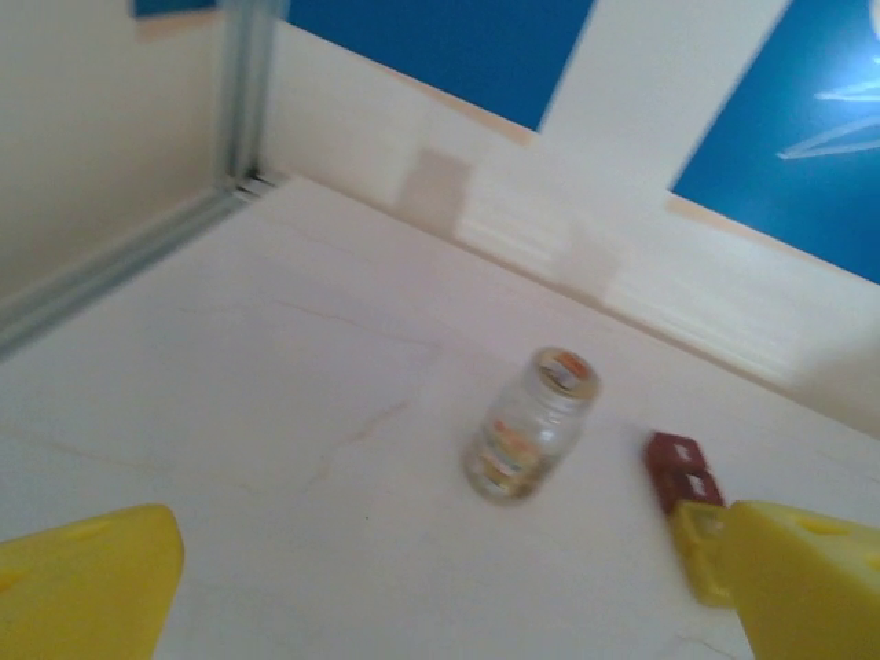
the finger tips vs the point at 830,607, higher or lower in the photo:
higher
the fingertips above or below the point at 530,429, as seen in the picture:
below
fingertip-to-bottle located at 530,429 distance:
0.200 m
